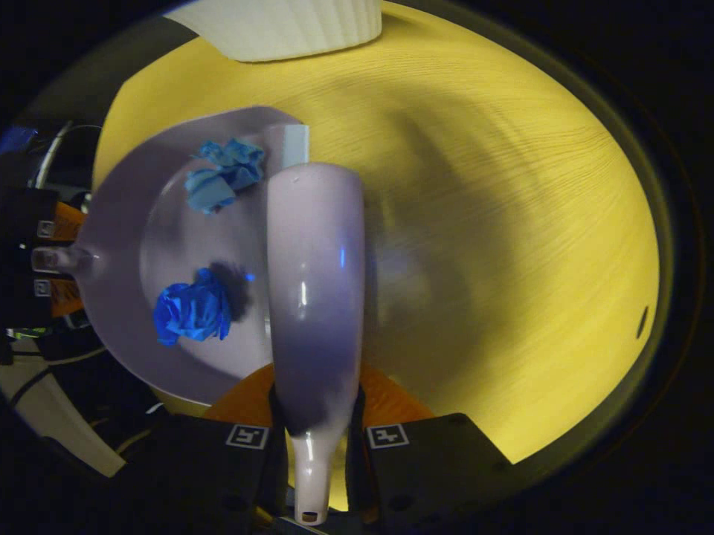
Estimate how far the spot at pixel (450,376) lies from the spot at pixel (403,174) in the physical scene. The spot at pixel (450,376) lies at a distance from the spot at pixel (403,174) of about 17.2 centimeters.
What's the depth of the spot at pixel (450,376) in this frame? In this image, the depth of the spot at pixel (450,376) is roughly 16.1 centimeters.
Does the spot at pixel (308,206) sit beyond the 4.5 centimeters mark from the camera? yes
